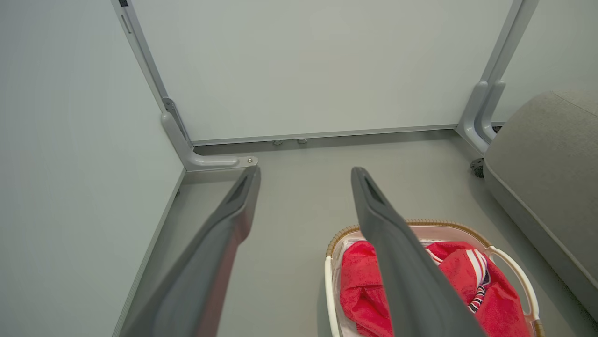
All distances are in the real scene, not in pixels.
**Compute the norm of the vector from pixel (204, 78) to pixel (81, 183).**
39.9 centimeters.

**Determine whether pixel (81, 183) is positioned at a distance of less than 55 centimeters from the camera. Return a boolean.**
True

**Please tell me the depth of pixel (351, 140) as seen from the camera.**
85.6 centimeters.

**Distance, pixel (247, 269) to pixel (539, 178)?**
65.2 centimeters.

